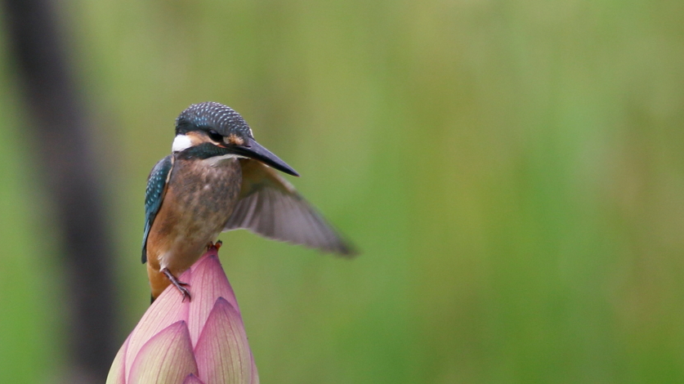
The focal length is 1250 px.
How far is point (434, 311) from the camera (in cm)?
104.7
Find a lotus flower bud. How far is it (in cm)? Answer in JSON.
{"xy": [183, 383], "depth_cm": 54.1}
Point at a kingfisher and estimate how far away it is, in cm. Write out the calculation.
Pixel: (221, 196)
Edge pixels: (145, 203), (297, 190)
Size in the image = sqrt((297 - 145)^2 + (203 - 190)^2) = 153 px
Physical size ≈ 9.0 cm
Depth = focal length * physical size / size in the image = 1250 * 9.0 / 153 = 73.5 cm
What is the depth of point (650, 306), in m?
1.003
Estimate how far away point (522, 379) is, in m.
1.008
